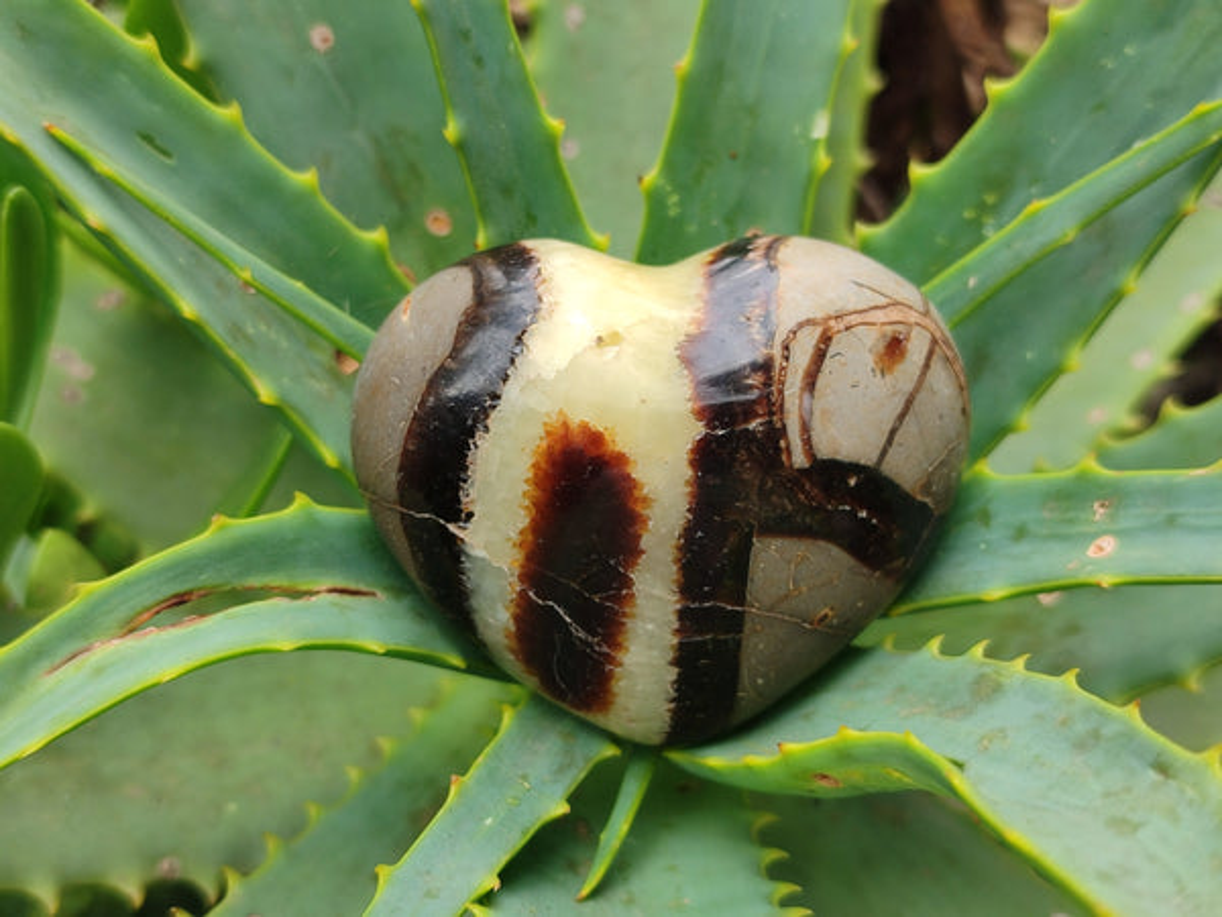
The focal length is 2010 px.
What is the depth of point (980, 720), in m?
0.266
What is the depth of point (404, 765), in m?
0.320
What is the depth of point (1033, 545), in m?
0.291
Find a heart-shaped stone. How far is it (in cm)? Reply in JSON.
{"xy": [658, 463], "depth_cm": 26.5}
